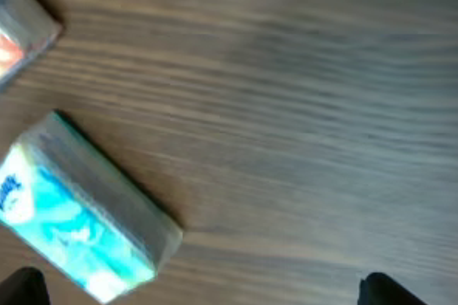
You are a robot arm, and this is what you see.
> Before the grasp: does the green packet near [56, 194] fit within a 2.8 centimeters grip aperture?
nope
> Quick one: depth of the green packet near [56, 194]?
18.7 centimeters
